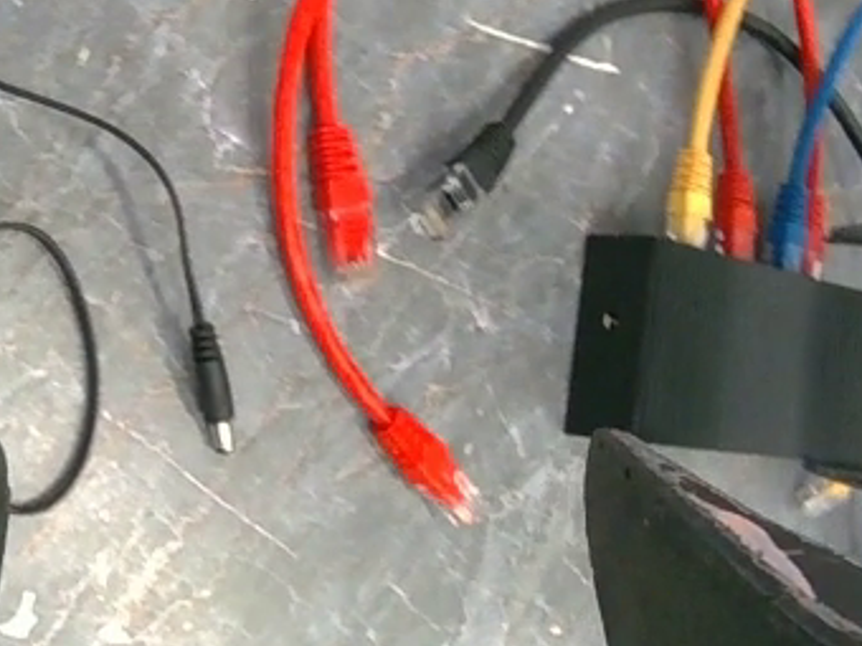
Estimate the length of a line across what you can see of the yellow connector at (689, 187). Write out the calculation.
Real size ≈ 3.2 cm
Edges: (689, 148), (689, 244)
Size in the image = 244 − 148 = 96 px
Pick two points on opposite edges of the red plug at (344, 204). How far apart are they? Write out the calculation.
Real size ≈ 4.0 cm
Edges: (334, 123), (352, 269)
Size in the image = √((352 − 334)² + (269 − 123)²) = 147 px
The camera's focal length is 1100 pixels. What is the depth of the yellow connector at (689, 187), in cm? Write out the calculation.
Depth = focal length × real size / size in the image = 1100 × 3.2 / 96 = 36.7 cm
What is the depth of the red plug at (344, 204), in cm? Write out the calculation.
Depth = focal length × real size / size in the image = 1100 × 4.0 / 147 = 29.9 cm
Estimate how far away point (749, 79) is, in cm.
40.9
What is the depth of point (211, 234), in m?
0.283
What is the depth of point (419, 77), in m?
0.320
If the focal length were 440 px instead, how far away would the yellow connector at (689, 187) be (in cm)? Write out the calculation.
Depth = focal length × real size / size in the image = 440 × 3.2 / 96 = 14.7 cm
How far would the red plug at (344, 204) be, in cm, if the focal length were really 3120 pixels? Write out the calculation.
Depth = focal length × real size / size in the image = 3120 × 4.0 / 147 = 84.9 cm
